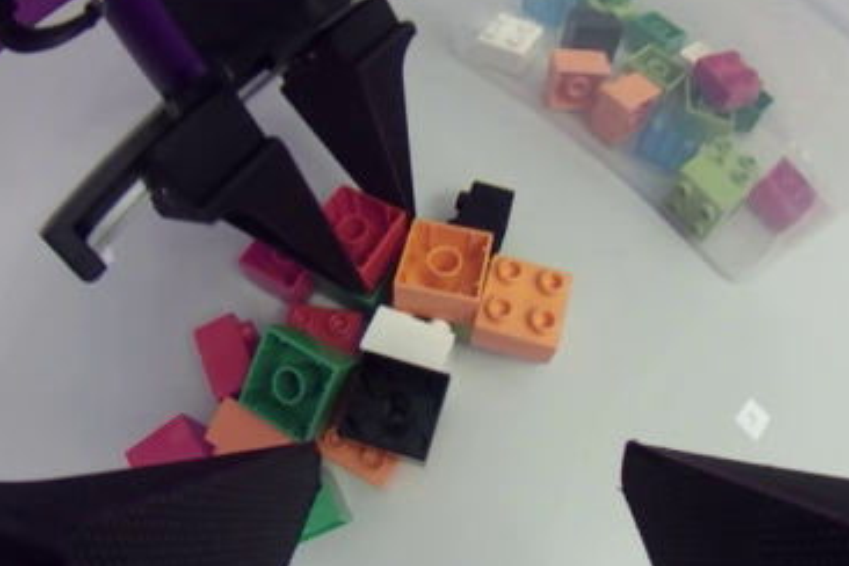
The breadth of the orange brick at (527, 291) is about 2.9 centimetres.
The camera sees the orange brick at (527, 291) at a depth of 19.5 centimetres.
